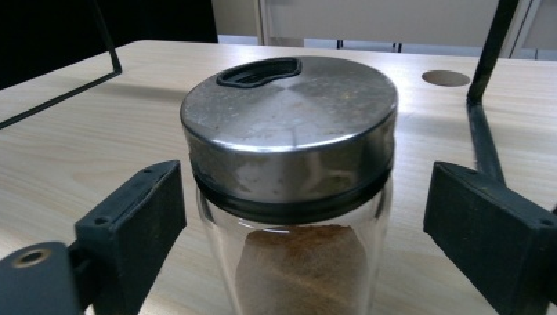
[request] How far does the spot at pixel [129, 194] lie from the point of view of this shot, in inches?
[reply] 2.9 inches.
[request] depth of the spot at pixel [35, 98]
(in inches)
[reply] Its depth is about 14.8 inches.
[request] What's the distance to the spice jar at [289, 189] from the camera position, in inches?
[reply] Close to 2.4 inches.
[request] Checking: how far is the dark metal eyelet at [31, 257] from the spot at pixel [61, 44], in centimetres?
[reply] 112.2 centimetres
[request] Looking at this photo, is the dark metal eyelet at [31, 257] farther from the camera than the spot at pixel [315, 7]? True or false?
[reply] False
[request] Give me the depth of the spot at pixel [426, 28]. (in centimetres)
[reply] I'd say 134.8 centimetres.
